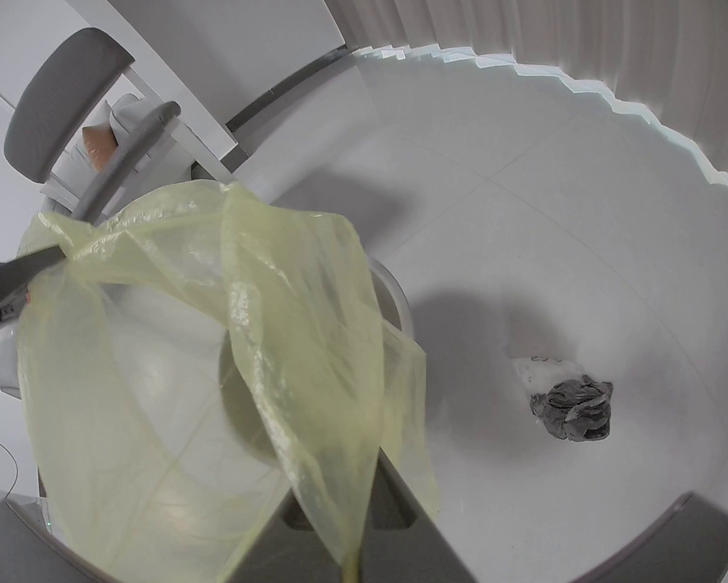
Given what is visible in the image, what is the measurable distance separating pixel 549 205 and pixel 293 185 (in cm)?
74.4

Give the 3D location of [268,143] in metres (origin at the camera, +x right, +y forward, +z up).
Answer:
(-0.464, 1.092, 0.749)

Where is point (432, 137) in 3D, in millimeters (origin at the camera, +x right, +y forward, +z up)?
(207, 666, 458)

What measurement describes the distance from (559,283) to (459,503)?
0.394 meters

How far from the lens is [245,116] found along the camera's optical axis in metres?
1.474

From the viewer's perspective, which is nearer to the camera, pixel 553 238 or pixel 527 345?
pixel 527 345

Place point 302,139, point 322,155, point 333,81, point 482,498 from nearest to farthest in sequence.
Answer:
1. point 482,498
2. point 322,155
3. point 302,139
4. point 333,81

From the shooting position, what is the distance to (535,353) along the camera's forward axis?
345 millimetres

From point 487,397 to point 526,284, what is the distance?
0.207 metres

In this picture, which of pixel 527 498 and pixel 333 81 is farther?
pixel 333 81

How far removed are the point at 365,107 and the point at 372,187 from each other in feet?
1.811

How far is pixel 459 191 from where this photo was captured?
1.770 feet

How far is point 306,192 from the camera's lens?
2.460ft

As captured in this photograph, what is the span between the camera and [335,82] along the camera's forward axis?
1.232 m

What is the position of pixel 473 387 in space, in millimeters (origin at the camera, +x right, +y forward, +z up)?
(175, 359, -148)

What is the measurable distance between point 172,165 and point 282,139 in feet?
1.738

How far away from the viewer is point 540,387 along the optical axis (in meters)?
0.284

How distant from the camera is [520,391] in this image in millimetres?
330

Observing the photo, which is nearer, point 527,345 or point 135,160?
point 135,160

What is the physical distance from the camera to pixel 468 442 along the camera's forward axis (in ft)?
1.060

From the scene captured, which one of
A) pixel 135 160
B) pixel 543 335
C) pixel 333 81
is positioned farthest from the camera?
pixel 333 81

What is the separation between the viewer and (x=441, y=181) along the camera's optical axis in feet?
1.879

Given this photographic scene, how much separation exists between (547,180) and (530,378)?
44.9 centimetres
